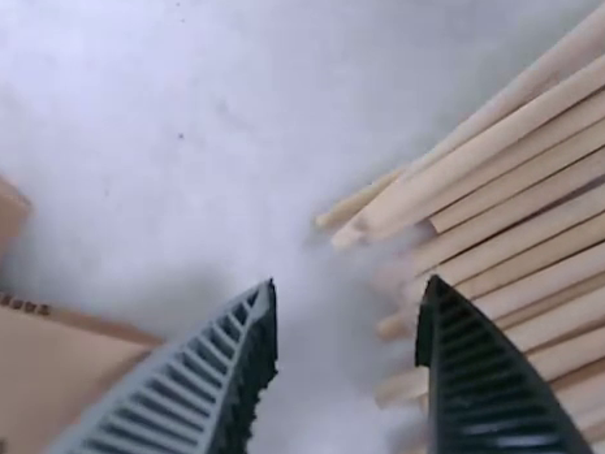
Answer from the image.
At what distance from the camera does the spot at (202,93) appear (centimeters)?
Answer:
17.8 cm
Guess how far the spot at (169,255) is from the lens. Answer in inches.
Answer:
7.0 in
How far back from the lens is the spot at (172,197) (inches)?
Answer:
7.0 in
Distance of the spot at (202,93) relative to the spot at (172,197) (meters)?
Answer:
0.033 m
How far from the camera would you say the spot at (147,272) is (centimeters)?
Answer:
17.8 cm
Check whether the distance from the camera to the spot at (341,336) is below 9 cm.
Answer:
No
